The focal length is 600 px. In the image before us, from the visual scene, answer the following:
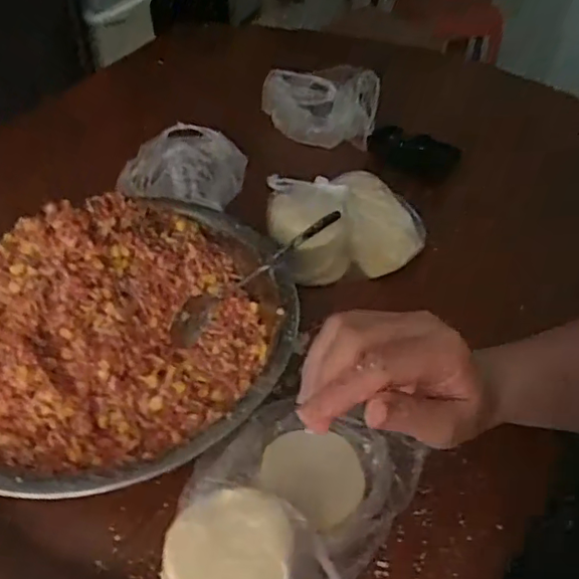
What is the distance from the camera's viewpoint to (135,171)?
0.681 m

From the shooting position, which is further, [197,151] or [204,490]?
[197,151]

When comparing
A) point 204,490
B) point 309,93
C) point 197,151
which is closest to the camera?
point 204,490

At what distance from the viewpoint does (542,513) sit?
41.2cm

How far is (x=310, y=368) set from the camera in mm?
320

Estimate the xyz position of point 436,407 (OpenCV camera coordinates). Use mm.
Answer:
(79, 64, 325)

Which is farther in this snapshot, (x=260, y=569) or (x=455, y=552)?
(x=455, y=552)

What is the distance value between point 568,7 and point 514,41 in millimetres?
50

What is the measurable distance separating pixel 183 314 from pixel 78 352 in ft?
0.274

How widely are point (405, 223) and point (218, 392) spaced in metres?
0.282

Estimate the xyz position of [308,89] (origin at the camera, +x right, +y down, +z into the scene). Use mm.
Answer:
(25, -267, 808)

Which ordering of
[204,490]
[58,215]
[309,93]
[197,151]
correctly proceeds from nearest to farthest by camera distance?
[204,490] → [58,215] → [197,151] → [309,93]

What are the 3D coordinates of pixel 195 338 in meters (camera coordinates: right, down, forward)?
(-0.076, 0.039, 0.486)

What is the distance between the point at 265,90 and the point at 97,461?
0.559 metres

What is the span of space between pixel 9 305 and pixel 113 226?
0.095 metres

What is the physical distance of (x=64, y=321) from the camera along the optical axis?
436 millimetres

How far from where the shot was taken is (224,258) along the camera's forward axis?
21.07 inches

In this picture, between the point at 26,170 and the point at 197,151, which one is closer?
the point at 197,151

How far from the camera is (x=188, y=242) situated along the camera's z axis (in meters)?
0.515

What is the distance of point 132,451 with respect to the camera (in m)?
0.408

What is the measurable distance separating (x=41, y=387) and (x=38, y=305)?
60mm

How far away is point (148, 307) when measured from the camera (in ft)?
1.575

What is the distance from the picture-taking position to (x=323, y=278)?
1.934 feet
